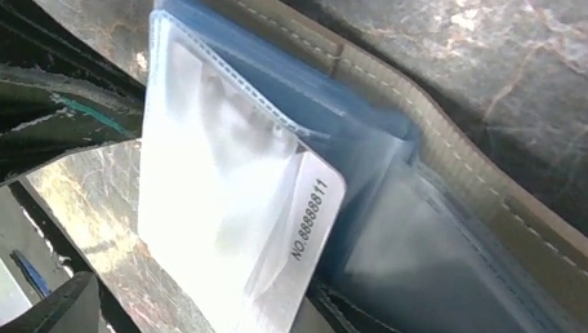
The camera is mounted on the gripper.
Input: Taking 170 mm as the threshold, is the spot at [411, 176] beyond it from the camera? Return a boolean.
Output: False
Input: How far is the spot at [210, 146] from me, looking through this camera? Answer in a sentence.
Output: Seen from the camera, the spot at [210, 146] lies at a depth of 130 mm.
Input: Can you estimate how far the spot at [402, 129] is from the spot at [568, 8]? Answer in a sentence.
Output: The distance separating the spot at [568, 8] and the spot at [402, 129] is roughly 30 mm.
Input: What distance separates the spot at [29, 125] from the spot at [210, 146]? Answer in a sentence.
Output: From the spot at [29, 125] to the spot at [210, 146] it is 50 mm.
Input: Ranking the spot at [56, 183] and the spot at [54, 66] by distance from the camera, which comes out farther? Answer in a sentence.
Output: Of the spot at [56, 183] and the spot at [54, 66], the one with the larger depth is the spot at [56, 183].
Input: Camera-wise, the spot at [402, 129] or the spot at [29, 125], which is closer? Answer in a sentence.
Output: Between the spot at [402, 129] and the spot at [29, 125], the one closer to the camera is the spot at [402, 129].
